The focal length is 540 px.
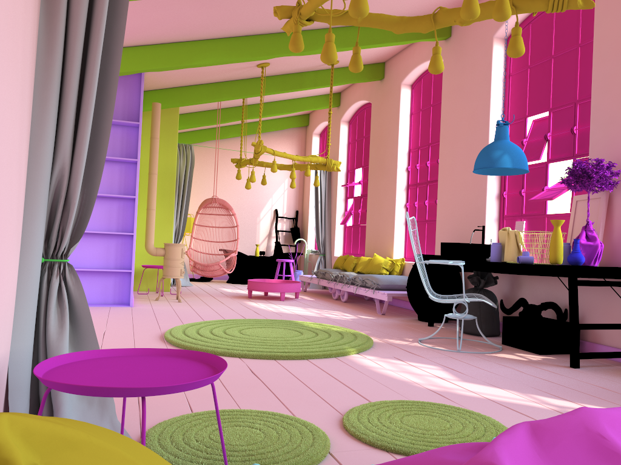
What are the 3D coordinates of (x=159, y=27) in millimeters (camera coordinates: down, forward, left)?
(-2220, 5645, 1588)

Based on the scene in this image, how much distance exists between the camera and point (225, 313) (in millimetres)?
6635

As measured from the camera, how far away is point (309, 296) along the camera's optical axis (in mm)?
9320

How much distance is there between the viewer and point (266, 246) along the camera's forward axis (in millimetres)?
12971

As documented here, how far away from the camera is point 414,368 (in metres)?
4.00

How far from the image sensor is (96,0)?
95.1 inches

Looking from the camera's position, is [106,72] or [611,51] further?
[611,51]

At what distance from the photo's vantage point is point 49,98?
2.31m

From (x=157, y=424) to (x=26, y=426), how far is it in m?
2.02

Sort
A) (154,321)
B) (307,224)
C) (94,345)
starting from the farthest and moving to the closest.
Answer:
(307,224), (154,321), (94,345)

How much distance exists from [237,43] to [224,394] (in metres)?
4.66

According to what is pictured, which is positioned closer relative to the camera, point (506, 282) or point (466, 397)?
point (466, 397)

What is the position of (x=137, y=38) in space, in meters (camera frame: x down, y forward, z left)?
(-2.17, 5.83, 1.88)

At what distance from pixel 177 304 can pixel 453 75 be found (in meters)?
4.86

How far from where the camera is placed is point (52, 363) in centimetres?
178

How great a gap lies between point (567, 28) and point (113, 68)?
505cm

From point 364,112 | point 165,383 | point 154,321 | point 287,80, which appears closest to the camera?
point 165,383

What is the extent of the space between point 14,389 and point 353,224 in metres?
8.99

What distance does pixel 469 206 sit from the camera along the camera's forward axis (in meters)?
6.80

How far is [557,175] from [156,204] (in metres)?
7.95

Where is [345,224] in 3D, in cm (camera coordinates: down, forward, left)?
(-29, 1081, -71)

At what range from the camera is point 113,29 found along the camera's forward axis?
2505 millimetres
